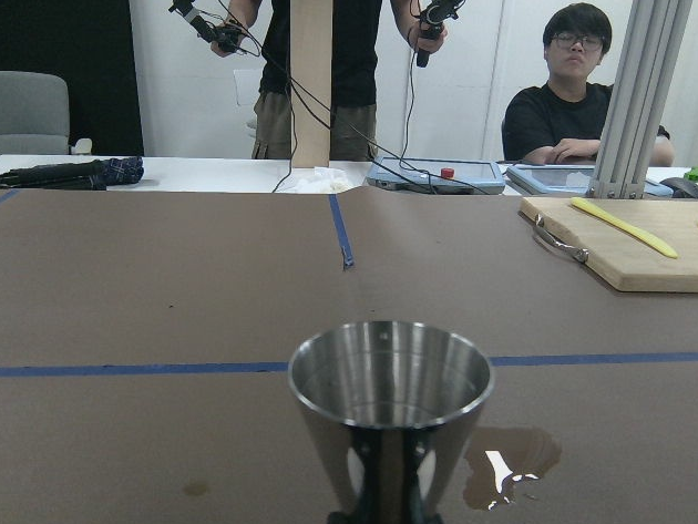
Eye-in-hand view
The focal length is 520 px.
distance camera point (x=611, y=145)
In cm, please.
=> I'd say 67.7 cm.
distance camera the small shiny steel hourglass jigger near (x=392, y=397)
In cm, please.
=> I'd say 19.3 cm.
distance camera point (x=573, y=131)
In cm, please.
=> I'd say 163.7 cm.
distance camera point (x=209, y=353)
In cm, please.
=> I'd say 34.0 cm.
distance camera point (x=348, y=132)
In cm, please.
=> I'd say 159.7 cm.
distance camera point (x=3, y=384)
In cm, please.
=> I'd say 30.1 cm.
